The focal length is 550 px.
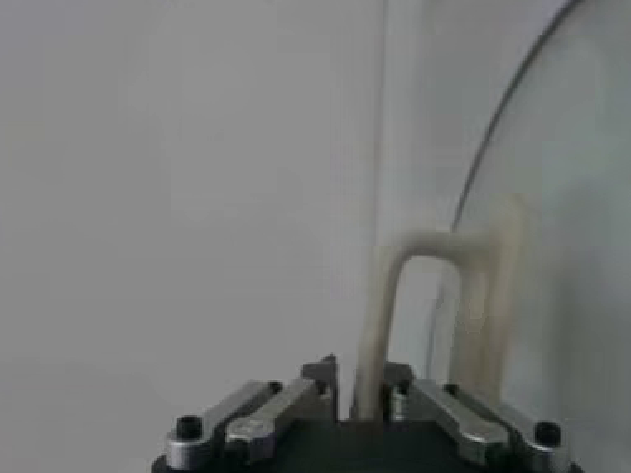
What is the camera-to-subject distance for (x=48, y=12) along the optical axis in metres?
0.581

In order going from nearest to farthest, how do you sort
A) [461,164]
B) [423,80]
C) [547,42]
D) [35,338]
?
[547,42] < [461,164] < [423,80] < [35,338]

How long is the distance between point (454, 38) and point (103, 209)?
402 mm

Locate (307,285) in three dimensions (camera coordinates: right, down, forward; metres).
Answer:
(-0.009, 0.053, 0.599)

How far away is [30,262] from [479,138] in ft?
1.579

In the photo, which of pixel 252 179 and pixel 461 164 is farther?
pixel 252 179

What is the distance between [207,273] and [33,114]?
0.247 meters

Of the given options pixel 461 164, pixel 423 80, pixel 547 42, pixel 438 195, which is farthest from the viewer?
pixel 423 80

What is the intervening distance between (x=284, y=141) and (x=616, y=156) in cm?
44.0

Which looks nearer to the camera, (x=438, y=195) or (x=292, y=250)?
(x=438, y=195)

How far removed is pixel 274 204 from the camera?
0.597 m

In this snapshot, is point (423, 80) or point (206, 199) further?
point (206, 199)

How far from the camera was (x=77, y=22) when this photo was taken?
22.94 inches

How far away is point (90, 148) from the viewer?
0.583 meters

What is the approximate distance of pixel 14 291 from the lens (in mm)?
576

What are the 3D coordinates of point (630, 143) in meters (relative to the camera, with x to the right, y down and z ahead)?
(0.108, -0.032, 0.182)

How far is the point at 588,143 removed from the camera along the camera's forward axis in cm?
20.6

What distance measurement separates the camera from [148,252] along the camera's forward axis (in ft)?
1.924

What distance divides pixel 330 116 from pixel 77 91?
271 mm

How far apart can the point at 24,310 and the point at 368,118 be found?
0.421 meters

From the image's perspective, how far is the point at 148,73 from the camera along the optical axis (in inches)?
23.16

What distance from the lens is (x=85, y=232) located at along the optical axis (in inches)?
22.90

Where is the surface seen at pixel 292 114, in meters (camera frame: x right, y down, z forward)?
(-0.025, -0.133, 0.600)
